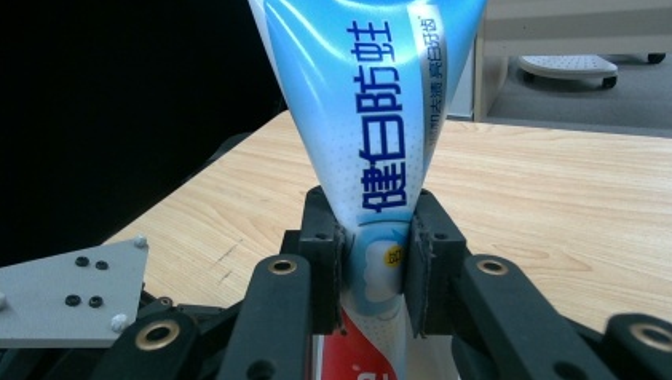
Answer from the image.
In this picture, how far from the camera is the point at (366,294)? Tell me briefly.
Looks like 3.5 inches.
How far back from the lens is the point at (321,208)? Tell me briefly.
It's 3.5 inches away.
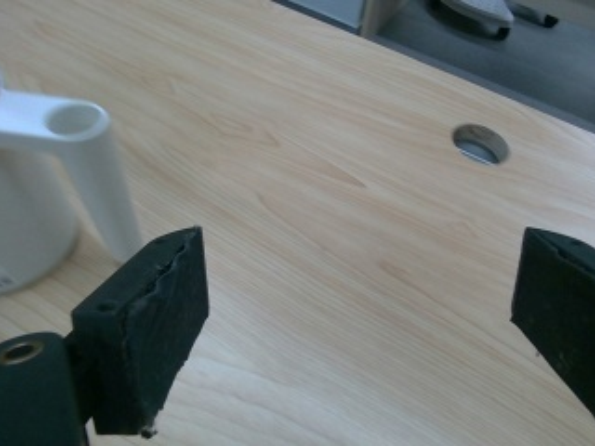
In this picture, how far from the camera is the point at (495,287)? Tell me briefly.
Looks like 9.6 inches.
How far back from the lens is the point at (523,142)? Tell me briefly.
It's 13.1 inches away.
